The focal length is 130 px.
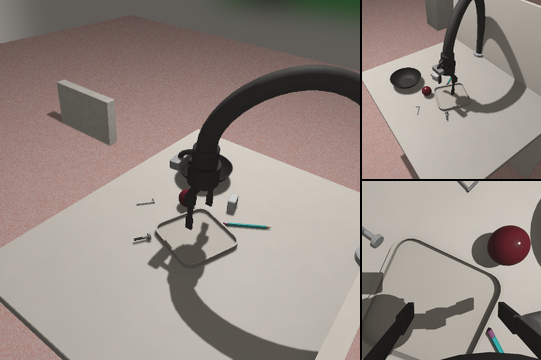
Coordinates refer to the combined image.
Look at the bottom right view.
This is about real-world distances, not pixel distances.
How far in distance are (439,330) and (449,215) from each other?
7.32 inches

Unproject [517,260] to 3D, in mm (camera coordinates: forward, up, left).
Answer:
(171, 13, -85)

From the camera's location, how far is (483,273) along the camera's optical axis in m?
0.21

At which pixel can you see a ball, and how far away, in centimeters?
[508, 245], 16.2 centimeters

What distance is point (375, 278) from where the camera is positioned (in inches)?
8.00

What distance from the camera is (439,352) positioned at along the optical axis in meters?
0.22

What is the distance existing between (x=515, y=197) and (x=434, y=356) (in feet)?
0.96

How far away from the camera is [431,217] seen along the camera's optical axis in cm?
20.5

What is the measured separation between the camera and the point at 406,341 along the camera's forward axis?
210mm

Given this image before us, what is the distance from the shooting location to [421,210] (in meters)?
0.20

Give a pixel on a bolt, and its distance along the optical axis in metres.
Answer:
[375,239], 0.181 metres

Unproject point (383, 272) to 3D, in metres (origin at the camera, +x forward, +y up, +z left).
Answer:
(0.189, -0.002, 0.099)

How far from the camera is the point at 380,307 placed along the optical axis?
0.20 metres

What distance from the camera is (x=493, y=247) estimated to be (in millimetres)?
175

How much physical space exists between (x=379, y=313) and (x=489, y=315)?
0.17 metres

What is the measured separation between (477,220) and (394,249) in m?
0.14
